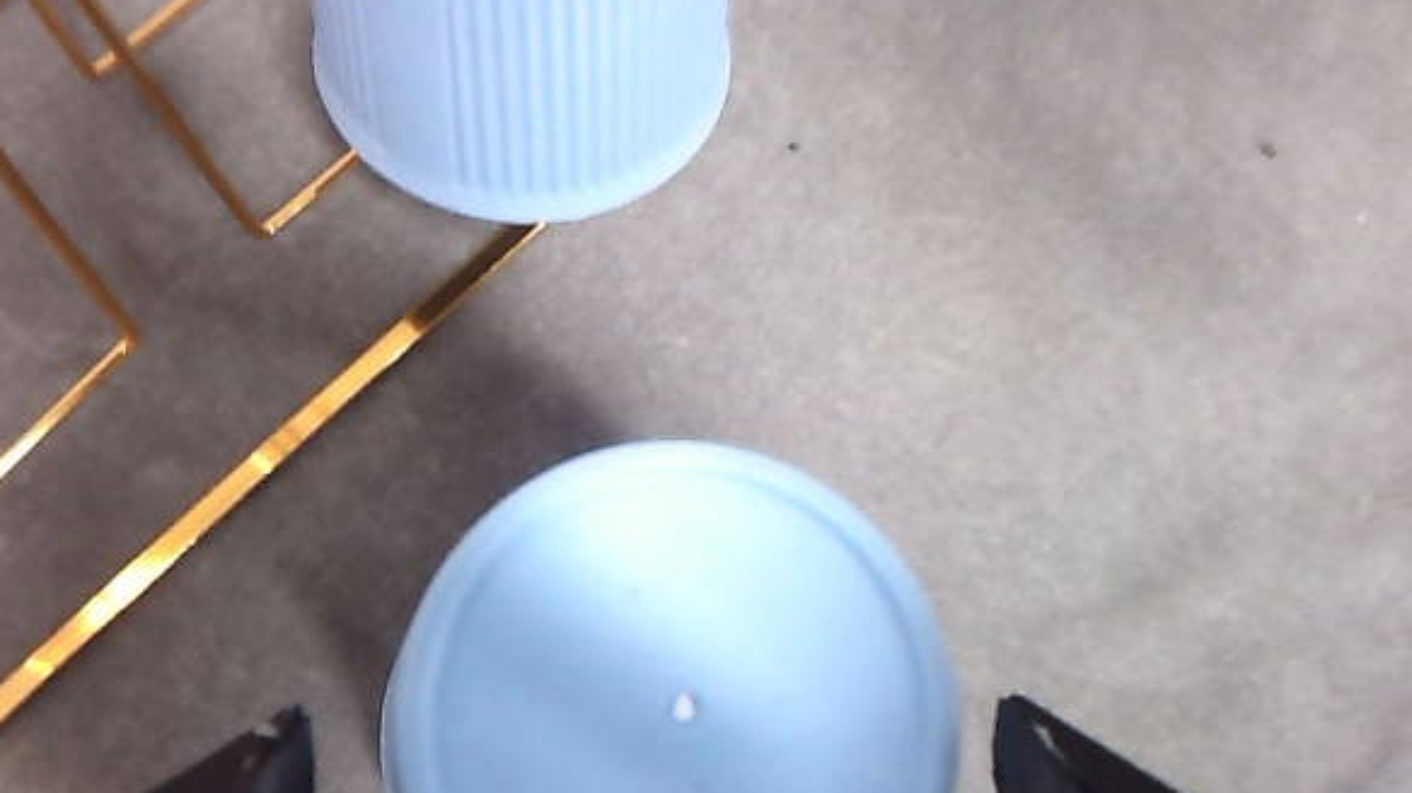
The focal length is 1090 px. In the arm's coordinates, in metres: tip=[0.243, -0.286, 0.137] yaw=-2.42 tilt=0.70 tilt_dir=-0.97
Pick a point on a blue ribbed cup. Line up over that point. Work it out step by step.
Blue ribbed cup: at (523, 47)
Spot straight below the gripper: (654, 747)
Offset right in the image ≈ -0.020 m
Offset up in the image ≈ 0.110 m
Image right, in the arm's axes = (cos(yaw), sin(yaw)) = (cos(-2.42), sin(-2.42)) = (-0.751, -0.661)
Image up, in the arm's axes = (-sin(yaw), cos(yaw)) = (0.661, -0.751)
Move = offset right × image right + offset up × image up = -0.020 × (-0.751, -0.661) + 0.110 × (0.661, -0.751) = (0.088, -0.069) m
Goal = tip + move = (0.243, -0.286) + (0.088, -0.069) = (0.331, -0.355) m
Distance to move = √(0.088² + (-0.069)²) = 0.112 m
Lined up already (within 0.02 m)? 0.112 ≥ 0.02, so no
